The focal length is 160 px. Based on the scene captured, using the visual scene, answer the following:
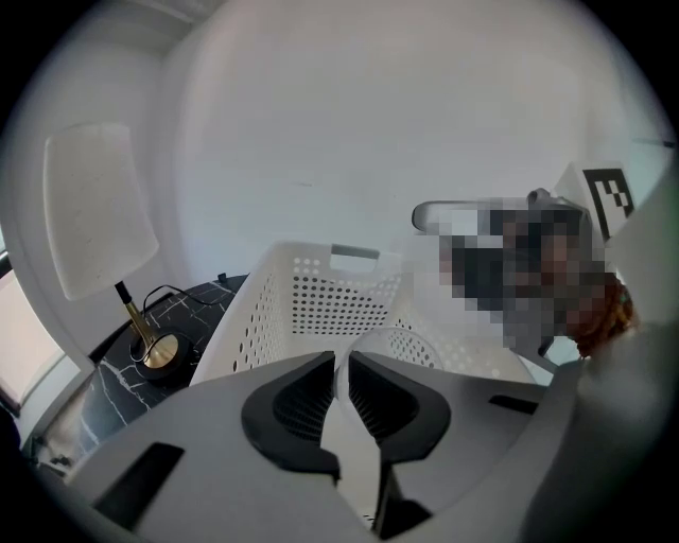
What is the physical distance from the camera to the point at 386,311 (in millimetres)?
306

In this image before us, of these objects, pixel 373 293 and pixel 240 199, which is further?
pixel 240 199

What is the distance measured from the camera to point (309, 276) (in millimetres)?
254

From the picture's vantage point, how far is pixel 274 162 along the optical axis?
1.370ft

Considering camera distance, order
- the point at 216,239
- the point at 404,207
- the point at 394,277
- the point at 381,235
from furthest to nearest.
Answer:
the point at 216,239, the point at 381,235, the point at 404,207, the point at 394,277

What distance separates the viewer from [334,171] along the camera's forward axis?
0.395 meters

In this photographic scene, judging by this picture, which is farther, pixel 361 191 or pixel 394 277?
pixel 361 191

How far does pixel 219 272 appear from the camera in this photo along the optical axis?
2.305 feet

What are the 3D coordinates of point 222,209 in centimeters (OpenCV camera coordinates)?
(-47.3, -25.3, 53.8)

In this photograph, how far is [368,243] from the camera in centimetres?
46.5

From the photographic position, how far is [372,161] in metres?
0.362

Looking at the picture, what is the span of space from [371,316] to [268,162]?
52.8 cm

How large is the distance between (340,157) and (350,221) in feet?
0.586

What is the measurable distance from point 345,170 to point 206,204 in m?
0.614

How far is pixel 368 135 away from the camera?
33.2 cm

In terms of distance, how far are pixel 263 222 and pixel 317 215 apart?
0.681ft

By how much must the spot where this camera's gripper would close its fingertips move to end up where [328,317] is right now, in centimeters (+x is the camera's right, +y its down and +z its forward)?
(-2.9, 3.4, 18.8)

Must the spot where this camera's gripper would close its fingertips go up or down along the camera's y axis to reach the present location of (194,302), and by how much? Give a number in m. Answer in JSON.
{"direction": "down", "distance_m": 0.028}

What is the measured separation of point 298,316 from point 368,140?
44.9cm

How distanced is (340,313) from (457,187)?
0.430m

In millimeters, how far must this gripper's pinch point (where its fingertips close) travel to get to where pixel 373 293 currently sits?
183

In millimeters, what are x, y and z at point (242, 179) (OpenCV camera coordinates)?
(-339, -323, 464)

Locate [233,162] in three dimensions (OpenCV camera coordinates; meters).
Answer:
(-0.373, -0.387, 0.440)

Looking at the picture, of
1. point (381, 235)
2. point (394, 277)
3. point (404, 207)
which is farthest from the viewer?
point (381, 235)

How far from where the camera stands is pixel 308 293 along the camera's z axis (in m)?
0.267

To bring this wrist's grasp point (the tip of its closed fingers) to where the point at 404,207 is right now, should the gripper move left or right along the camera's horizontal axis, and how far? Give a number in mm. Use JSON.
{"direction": "right", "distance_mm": 167}

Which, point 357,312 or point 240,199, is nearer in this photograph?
point 357,312
